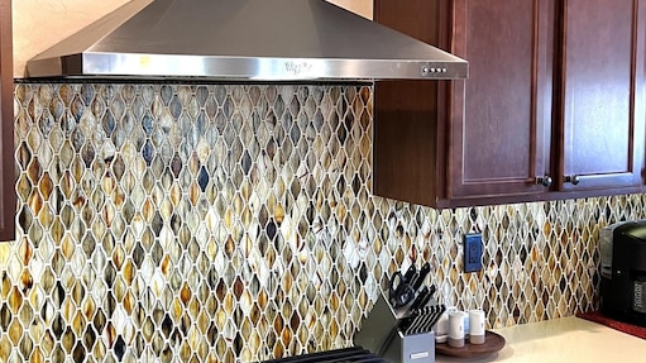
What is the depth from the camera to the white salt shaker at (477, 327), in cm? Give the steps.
Opposite edges: (476, 308), (477, 345)
Actual size across the view ≈ 10.8 cm
Apparent size = √((477 − 476)² + (345 − 308)²) = 37 px
Focal length ≈ 820 px
Distance from the camera = focal length × actual size / apparent size = 820 × 10.8 / 37 = 239.4 cm
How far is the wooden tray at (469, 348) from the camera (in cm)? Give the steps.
Opposite edges: (436, 355), (505, 340)
Actual size across the view ≈ 20.3 cm
Apparent size = √((505 − 436)² + (355 − 340)²) = 71 px
Distance from the camera = focal length × actual size / apparent size = 820 × 20.3 / 71 = 234.5 cm
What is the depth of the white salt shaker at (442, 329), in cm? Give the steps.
Opposite edges: (444, 311), (443, 343)
Actual size across the view ≈ 9.7 cm
Apparent size = √((444 − 443)² + (343 − 311)²) = 32 px
Distance from the camera = focal length × actual size / apparent size = 820 × 9.7 / 32 = 248.6 cm
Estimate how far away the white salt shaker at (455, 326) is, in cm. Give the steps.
Opposite edges: (457, 309), (454, 347)
Actual size across the view ≈ 11.1 cm
Apparent size = √((457 − 454)² + (347 − 309)²) = 38 px
Distance from the camera = focal length × actual size / apparent size = 820 × 11.1 / 38 = 239.5 cm
